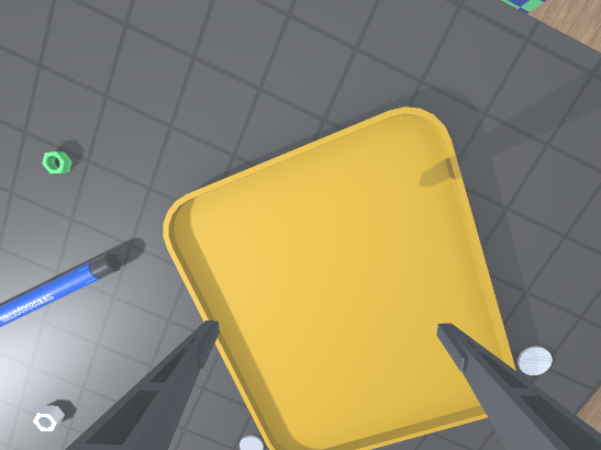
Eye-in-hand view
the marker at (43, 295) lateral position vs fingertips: Left: 18.7 cm.
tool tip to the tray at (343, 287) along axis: 6.0 cm.
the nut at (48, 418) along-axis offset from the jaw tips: 5.5 cm.
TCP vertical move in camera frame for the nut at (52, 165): Up.
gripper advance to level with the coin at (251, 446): 5.6 cm.
